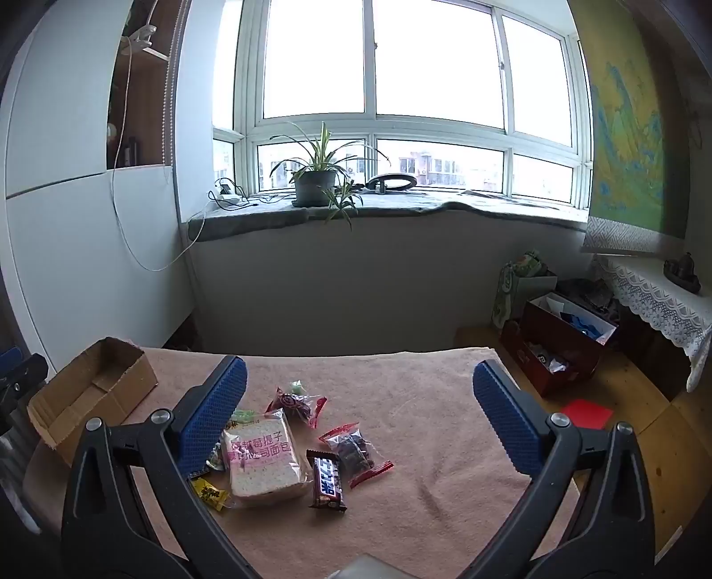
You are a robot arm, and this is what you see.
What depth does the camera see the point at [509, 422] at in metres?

0.074

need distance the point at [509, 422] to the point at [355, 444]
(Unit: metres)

0.245

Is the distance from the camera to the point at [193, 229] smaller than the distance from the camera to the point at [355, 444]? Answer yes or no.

no

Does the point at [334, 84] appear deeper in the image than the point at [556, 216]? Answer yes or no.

yes

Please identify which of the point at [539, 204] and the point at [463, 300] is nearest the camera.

point at [463, 300]

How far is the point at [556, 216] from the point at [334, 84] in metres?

1.332

